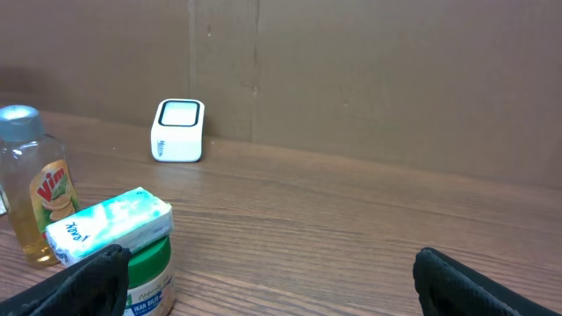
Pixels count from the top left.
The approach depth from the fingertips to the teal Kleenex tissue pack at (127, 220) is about 104 mm.
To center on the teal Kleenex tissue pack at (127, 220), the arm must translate left.
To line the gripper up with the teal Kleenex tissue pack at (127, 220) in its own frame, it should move 116 mm left and 63 mm down.
